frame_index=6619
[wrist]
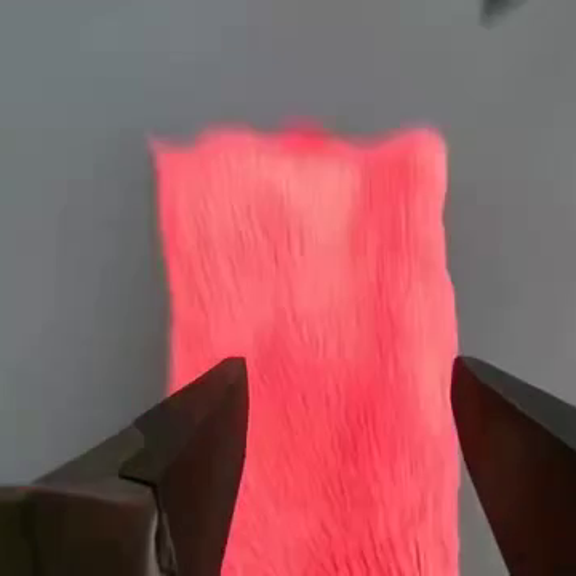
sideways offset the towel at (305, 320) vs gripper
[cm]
left by 0.9 cm
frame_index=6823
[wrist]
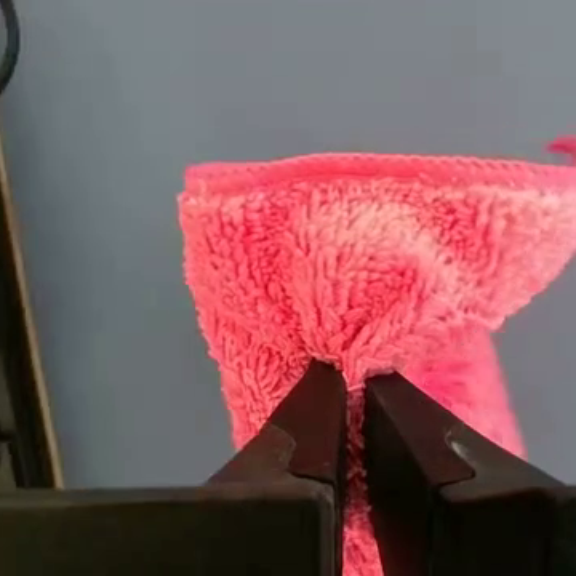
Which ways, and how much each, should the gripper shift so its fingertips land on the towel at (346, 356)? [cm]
left by 0.2 cm; up by 1.0 cm; back by 0.8 cm
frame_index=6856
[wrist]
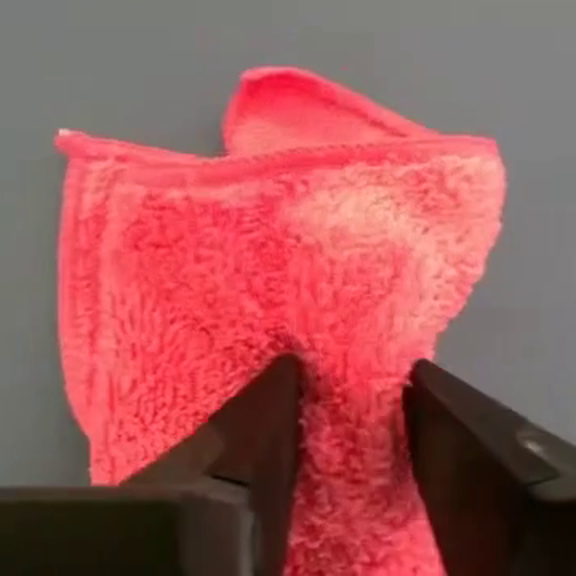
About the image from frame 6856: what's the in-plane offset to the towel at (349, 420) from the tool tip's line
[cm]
left by 0.0 cm; down by 0.6 cm
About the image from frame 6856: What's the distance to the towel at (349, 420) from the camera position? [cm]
10.7 cm
